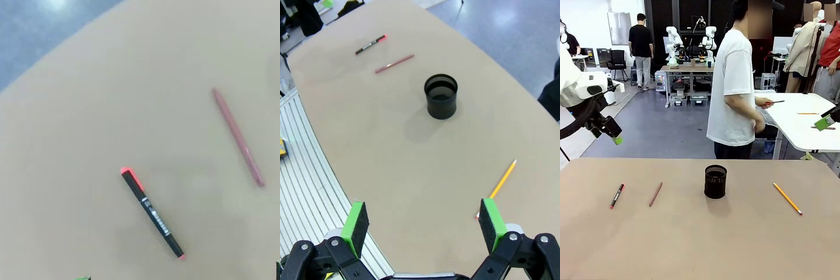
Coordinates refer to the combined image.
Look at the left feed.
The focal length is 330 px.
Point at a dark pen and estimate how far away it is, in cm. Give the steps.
Location: (153, 213)
Edges: (124, 168), (181, 256)
Size in the image = √((181 - 124)² + (256 - 168)²) = 105 px
True size ≈ 13.3 cm
Depth = focal length × true size / size in the image = 330 × 13.3 / 105 = 41.8 cm
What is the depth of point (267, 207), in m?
0.412
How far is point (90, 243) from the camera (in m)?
0.424
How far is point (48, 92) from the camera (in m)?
0.437
